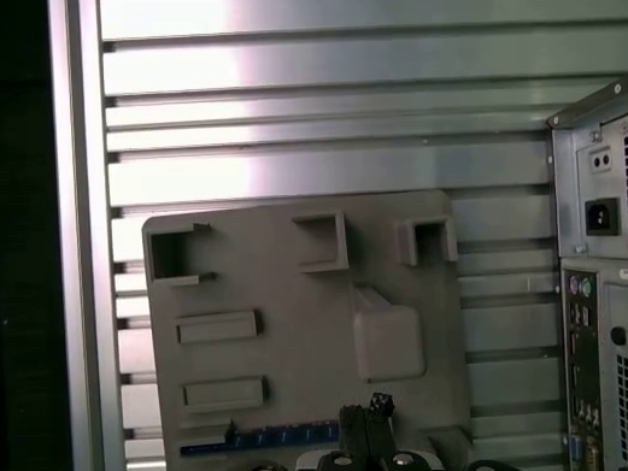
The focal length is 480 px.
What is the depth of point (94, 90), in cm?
33.9
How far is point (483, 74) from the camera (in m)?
0.346
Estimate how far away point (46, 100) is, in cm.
114.0
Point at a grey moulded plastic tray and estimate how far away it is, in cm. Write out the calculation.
Location: (293, 311)
Opposite edges: (154, 352), (459, 326)
Size in the image = sqrt((459 - 154)^2 + (352 - 326)^2) = 306 px
Physical size: about 21.6 cm
Depth = focal length * physical size / size in the image = 480 * 21.6 / 306 = 33.9 cm
